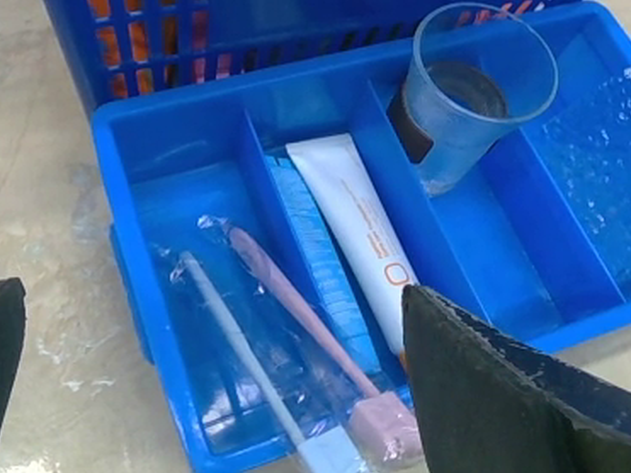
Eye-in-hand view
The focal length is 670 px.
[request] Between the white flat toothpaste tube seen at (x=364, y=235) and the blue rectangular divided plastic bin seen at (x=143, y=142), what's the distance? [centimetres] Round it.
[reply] Between the white flat toothpaste tube seen at (x=364, y=235) and the blue rectangular divided plastic bin seen at (x=143, y=142), the distance is 14 centimetres.
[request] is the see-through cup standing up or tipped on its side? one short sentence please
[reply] the cup is standing upright.
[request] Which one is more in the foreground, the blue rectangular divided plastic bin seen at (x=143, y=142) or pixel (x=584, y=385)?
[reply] Comparing the blue rectangular divided plastic bin seen at (x=143, y=142) and pixel (x=584, y=385), the smaller distance from the camera belongs to pixel (x=584, y=385).
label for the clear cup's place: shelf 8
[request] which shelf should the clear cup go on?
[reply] shelf 8
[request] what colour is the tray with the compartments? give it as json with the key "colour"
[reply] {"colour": "blue"}
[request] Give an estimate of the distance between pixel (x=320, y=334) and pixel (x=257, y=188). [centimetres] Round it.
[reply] The distance from pixel (x=320, y=334) to pixel (x=257, y=188) is 11 centimetres.
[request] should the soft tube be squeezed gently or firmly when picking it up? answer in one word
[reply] gently
